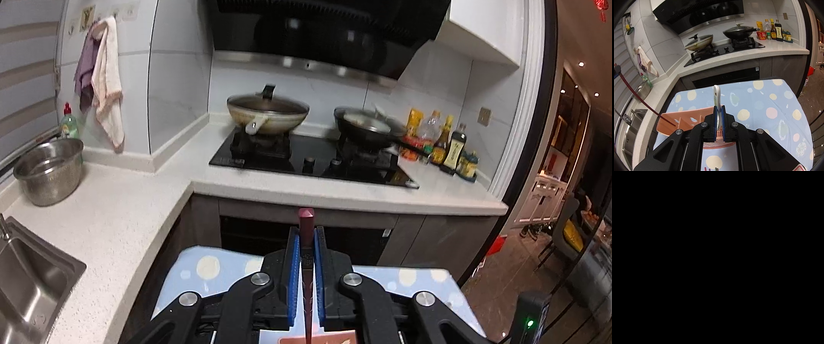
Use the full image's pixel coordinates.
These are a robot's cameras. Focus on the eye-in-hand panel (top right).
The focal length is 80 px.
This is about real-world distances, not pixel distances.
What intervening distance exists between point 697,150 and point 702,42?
777mm

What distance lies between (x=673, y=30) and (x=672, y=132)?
114.6cm

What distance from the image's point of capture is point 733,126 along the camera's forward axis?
0.235ft

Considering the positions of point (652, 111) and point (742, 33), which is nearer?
point (652, 111)

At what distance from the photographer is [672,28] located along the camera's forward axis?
26.37 inches

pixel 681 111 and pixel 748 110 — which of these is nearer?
pixel 681 111

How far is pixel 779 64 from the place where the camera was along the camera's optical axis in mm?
524

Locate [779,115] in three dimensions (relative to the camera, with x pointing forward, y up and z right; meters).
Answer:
(0.217, -0.096, 0.210)

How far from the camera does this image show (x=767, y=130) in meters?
0.201

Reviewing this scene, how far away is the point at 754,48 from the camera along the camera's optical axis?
55.6 cm

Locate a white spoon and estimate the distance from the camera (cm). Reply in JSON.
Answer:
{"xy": [716, 97], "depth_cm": 10.6}

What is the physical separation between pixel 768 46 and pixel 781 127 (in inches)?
25.07

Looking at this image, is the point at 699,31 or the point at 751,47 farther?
the point at 699,31

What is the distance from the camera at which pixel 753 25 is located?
75.0 centimetres

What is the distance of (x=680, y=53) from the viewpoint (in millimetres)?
908

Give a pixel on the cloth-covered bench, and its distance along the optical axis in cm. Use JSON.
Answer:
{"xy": [765, 105], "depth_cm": 27.0}

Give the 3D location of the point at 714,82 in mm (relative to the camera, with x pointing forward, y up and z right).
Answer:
(699, 49, -41)

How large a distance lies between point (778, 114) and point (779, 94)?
10.0 centimetres

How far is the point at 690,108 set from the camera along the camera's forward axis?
1.207ft
